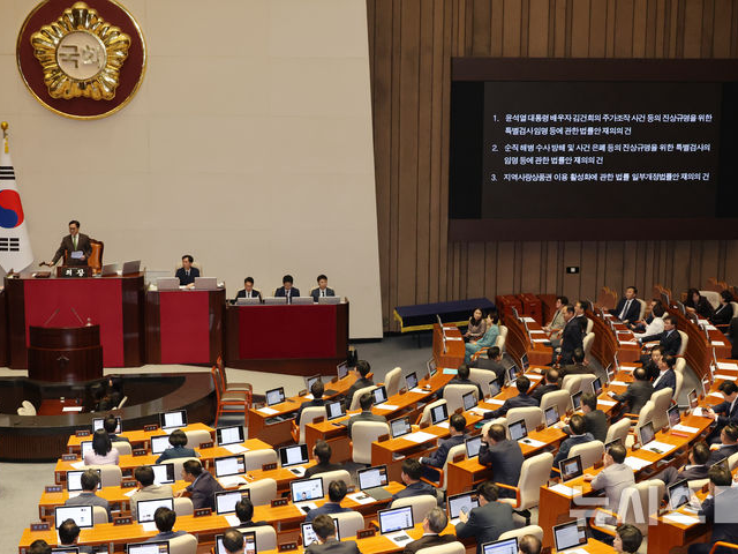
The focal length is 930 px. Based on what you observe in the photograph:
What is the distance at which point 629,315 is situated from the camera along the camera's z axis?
14.8m

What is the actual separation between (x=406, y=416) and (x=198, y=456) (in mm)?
2621

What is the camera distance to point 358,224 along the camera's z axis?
1573cm

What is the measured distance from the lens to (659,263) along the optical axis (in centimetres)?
1766

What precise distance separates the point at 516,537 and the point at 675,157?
11.9 m

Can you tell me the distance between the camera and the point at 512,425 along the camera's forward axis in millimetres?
8834

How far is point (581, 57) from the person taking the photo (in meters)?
16.9

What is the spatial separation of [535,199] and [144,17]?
7.28 meters

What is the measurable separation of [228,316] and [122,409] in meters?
3.08

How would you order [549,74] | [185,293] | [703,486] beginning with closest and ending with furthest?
[703,486], [185,293], [549,74]

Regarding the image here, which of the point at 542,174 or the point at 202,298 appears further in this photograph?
the point at 542,174

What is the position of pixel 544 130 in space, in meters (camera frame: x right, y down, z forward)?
(3.09, -2.57, 16.42)

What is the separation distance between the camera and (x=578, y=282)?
1756 centimetres

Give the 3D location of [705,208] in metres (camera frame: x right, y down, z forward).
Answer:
(6.03, -1.23, 16.81)

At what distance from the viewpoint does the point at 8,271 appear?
14.4 meters

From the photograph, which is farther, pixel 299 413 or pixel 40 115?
pixel 40 115

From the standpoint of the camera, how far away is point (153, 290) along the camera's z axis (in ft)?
44.0

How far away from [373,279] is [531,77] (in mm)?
4450

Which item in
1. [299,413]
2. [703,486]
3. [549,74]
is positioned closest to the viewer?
[703,486]

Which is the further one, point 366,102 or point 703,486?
point 366,102

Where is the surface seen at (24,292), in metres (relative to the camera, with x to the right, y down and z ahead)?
(-4.74, 0.21, 12.76)

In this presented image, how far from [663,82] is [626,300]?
13.9ft

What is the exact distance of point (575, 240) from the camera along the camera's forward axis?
16870mm
